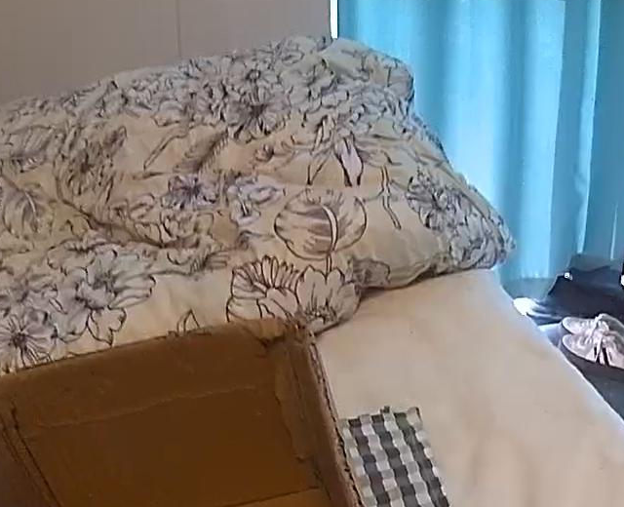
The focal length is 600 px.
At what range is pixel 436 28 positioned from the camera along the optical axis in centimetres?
136.1

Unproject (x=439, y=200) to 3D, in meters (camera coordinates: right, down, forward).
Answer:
(0.139, -0.060, 0.657)

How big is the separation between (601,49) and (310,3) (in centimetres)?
80.4

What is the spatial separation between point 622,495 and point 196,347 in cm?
31.0

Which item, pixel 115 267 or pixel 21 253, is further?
pixel 21 253

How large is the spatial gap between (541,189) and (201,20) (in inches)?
38.84

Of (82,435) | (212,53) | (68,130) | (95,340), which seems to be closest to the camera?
(82,435)

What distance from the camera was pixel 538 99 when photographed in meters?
1.450

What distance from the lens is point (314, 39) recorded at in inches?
35.57

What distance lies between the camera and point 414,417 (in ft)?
1.544

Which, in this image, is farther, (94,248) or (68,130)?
(68,130)

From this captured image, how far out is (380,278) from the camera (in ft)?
2.066

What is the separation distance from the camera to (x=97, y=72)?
1.228 m

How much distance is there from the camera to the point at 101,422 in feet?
1.201

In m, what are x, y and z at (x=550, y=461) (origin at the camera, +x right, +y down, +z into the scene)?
(0.176, 0.154, 0.404)

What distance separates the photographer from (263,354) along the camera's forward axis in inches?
14.34

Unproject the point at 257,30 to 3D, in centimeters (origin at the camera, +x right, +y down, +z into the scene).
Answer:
(-13.2, -48.6, 125.4)

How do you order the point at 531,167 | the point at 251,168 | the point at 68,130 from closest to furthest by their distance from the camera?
the point at 251,168
the point at 68,130
the point at 531,167

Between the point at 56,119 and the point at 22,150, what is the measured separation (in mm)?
70

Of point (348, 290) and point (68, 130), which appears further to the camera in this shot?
point (68, 130)

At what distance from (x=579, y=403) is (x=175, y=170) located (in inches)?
21.32

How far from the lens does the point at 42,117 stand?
89.8cm

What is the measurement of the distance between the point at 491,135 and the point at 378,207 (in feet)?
3.234
